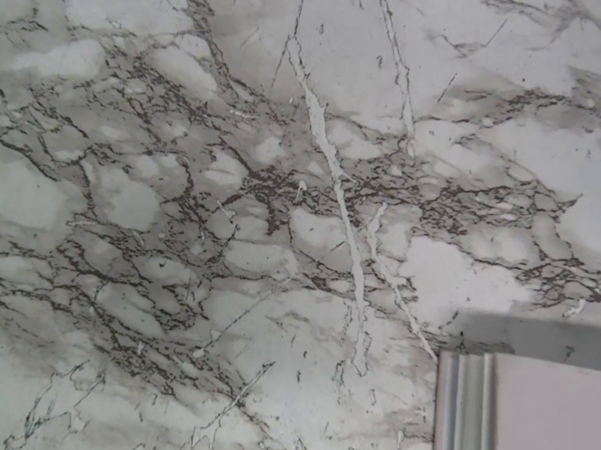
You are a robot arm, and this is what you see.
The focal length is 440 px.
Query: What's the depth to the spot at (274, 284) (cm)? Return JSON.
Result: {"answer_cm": 19.3}
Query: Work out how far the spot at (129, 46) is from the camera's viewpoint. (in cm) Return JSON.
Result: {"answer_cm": 20.2}
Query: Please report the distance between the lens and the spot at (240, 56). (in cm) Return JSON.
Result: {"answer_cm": 21.7}
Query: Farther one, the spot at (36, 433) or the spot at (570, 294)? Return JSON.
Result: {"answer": "spot at (570, 294)"}
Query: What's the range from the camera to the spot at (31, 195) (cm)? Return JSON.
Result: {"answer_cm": 17.2}
